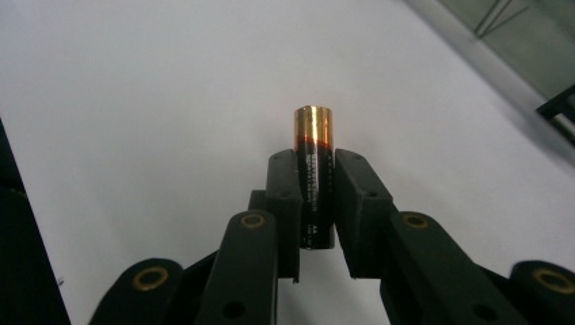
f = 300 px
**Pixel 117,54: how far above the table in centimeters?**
~0.0 centimeters

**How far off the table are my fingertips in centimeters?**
~2.8 centimeters

